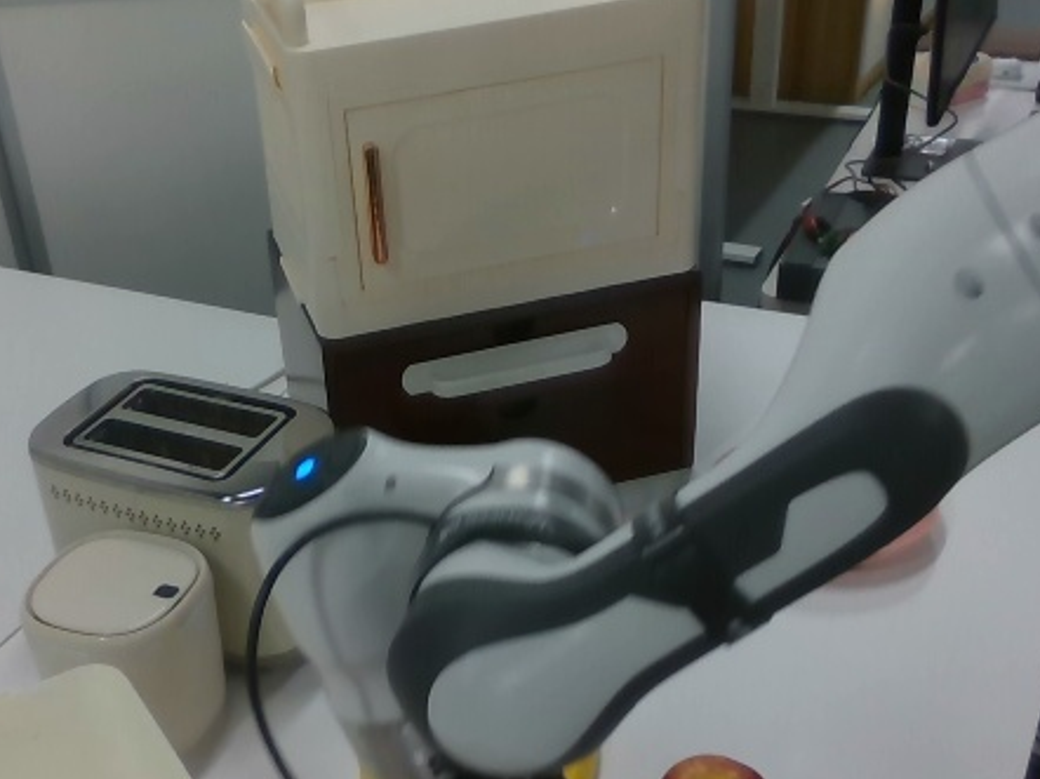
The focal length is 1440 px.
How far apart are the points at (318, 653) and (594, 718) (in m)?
0.164
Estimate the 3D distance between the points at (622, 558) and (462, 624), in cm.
7.2
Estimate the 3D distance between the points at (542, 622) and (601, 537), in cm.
8.6
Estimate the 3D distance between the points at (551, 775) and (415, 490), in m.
0.263
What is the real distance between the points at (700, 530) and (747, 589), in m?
0.032
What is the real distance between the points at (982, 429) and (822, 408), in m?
0.064
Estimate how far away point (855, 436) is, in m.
0.546
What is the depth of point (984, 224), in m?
0.551
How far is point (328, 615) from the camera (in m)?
0.693
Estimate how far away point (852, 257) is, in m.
0.592
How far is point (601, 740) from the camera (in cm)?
61.6
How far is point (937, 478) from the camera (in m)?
0.553
